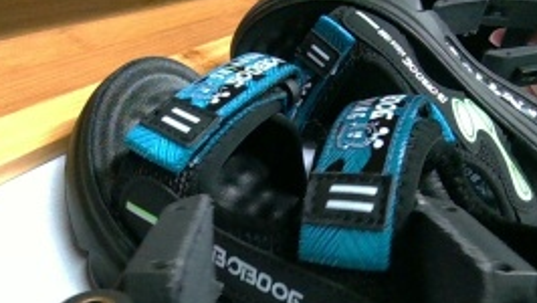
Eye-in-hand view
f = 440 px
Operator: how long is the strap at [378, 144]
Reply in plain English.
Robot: It's 5.1 cm long.
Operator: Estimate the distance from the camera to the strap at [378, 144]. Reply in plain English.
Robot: Close to 11.1 cm.
